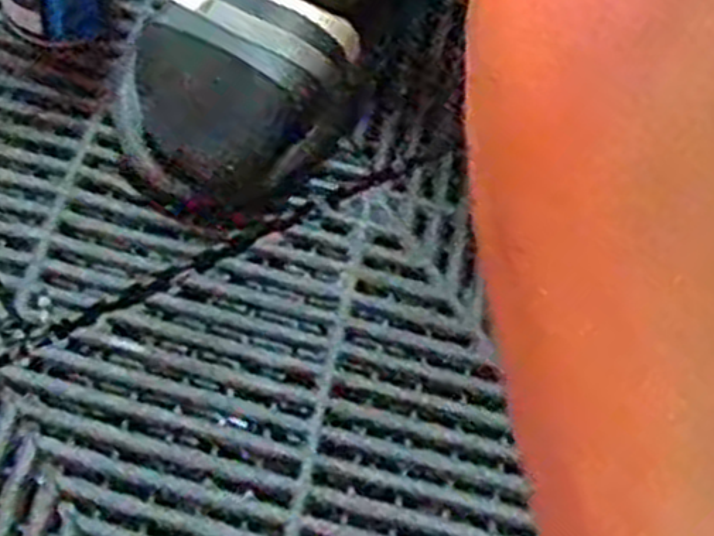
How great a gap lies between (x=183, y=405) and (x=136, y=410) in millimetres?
21

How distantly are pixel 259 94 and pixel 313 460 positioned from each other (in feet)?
0.578

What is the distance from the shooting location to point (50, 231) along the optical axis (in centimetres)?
53.3

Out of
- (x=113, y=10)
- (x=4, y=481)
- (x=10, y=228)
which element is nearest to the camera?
(x=4, y=481)

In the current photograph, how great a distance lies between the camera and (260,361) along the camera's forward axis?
1.711 feet

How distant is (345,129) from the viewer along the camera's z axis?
1.858ft

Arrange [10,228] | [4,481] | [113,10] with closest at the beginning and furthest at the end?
[4,481] → [10,228] → [113,10]

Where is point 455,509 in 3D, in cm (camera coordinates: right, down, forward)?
(4.1, 10.3, 50.5)

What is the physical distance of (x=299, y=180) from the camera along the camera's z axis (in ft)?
1.844

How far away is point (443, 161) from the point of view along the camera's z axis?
578 millimetres

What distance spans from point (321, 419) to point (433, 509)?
2.40 inches

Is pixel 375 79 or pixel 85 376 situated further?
pixel 375 79

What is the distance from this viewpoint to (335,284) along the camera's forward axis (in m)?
0.541

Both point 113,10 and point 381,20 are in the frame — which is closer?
point 381,20

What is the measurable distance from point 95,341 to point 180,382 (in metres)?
0.044

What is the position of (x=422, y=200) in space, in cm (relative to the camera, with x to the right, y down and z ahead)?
(3.2, -3.4, 57.0)

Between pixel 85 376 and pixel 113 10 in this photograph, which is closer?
pixel 85 376

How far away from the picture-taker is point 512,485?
0.512 meters

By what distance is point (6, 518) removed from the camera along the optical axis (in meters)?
0.469

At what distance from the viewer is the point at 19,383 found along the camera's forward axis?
1.622 feet

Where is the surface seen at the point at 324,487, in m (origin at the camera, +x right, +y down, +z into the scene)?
(-0.015, 0.094, 0.499)

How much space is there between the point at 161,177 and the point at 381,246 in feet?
0.372

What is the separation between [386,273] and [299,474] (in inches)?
4.29
